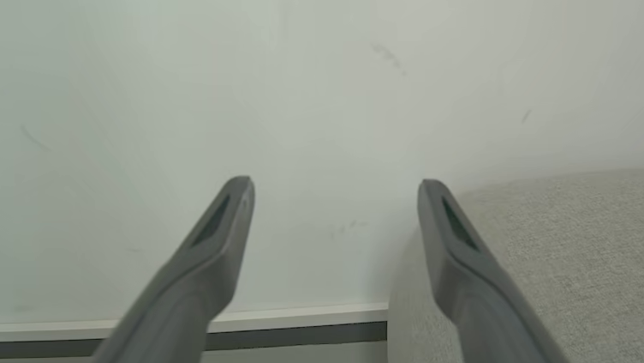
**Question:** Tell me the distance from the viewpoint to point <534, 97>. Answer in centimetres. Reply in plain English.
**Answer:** Point <534, 97> lies at roughly 46.7cm from the camera.

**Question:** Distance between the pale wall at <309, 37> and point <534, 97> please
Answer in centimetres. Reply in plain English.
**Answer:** The segment joining the pale wall at <309, 37> and point <534, 97> has a length of 26.8cm.

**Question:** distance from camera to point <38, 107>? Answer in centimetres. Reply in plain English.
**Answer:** Looking through the camera, point <38, 107> is about 48.8cm away.

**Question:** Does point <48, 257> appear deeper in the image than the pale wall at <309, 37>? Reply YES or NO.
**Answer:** YES.

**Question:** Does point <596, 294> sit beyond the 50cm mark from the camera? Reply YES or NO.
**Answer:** NO.

